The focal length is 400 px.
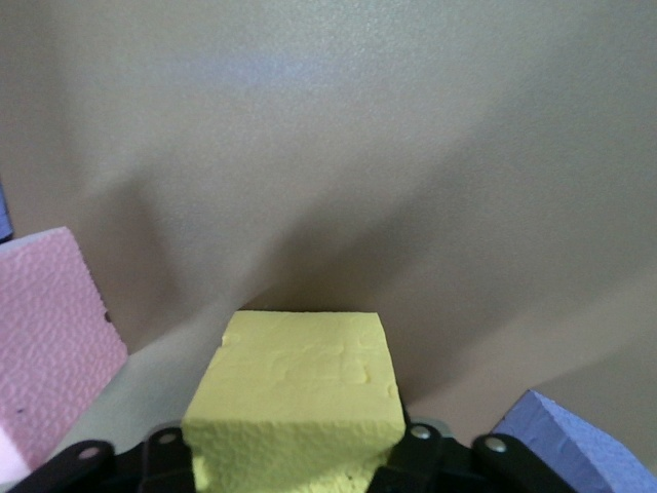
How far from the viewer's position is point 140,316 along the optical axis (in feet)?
0.524

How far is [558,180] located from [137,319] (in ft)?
0.569

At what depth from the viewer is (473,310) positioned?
6.46 inches

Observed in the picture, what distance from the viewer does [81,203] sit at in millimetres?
145

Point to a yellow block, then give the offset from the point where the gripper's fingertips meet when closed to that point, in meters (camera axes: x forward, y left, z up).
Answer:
(299,395), offset (-0.050, -0.002, 0.017)

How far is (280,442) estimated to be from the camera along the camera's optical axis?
106mm

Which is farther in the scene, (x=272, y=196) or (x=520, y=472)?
(x=272, y=196)

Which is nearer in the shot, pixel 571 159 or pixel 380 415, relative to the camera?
pixel 380 415

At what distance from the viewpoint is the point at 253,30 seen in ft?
0.424

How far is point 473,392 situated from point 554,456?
0.037 meters

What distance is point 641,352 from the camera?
17.3cm

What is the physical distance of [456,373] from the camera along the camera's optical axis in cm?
17.4

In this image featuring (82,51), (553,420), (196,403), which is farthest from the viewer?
(553,420)

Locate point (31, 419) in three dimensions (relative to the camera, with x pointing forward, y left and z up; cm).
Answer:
(11.4, 8.7, -5.0)

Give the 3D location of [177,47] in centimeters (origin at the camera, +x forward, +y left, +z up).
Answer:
(13.0, 5.1, 6.6)

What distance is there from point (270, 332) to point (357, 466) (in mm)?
56

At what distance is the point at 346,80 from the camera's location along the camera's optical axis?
0.135 meters

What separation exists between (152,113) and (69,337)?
3.25 inches
